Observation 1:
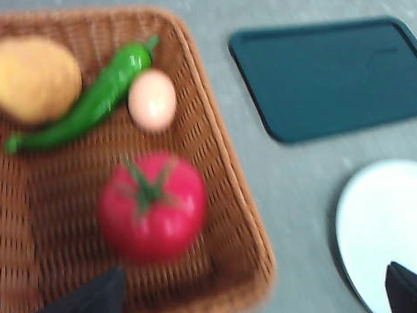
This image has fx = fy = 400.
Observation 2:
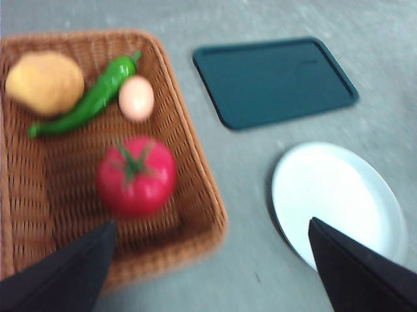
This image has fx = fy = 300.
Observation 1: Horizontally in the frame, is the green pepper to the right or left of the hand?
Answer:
left
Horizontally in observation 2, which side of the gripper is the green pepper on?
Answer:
left
